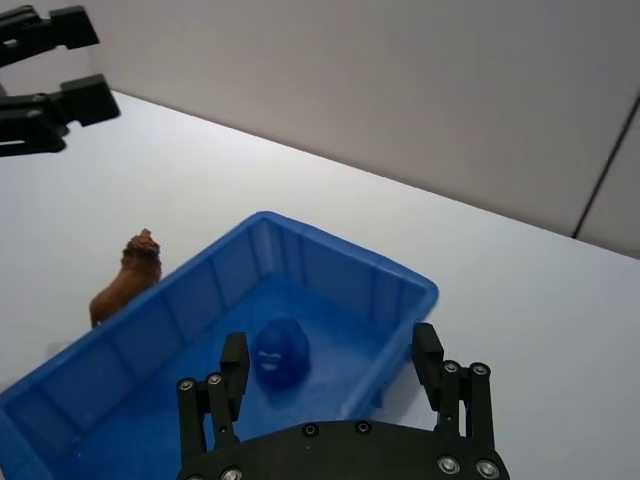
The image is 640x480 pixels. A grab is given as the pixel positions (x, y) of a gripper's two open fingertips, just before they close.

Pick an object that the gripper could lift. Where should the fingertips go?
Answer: [[241, 369], [323, 352]]

